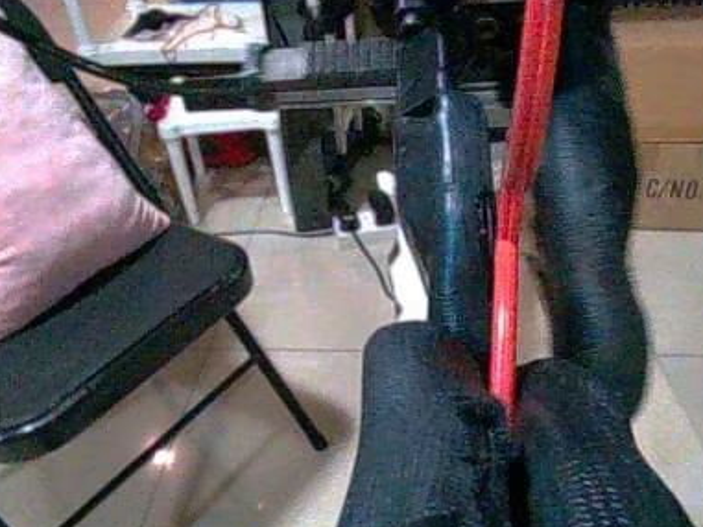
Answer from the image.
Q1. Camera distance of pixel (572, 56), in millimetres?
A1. ~132 mm.

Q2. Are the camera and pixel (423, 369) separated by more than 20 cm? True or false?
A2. False.

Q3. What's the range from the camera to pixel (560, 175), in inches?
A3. ~4.6 in.

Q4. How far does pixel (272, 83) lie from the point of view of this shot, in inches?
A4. ~8.7 in.

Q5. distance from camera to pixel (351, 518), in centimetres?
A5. ~6.4 cm.

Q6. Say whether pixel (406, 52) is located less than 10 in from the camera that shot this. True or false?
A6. True.

